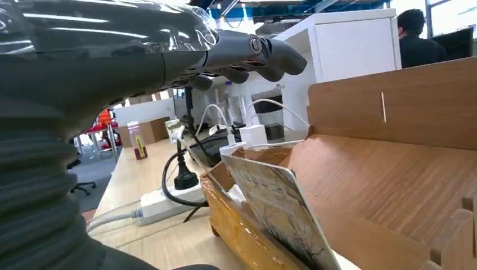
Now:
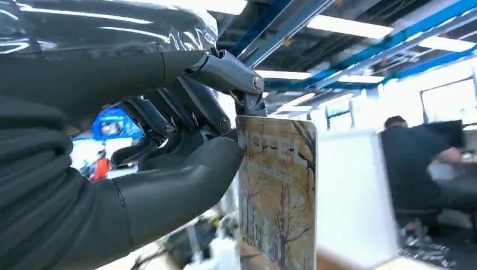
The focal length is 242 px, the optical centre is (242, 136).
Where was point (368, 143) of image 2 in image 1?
[387, 26]
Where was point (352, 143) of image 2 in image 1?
[372, 25]
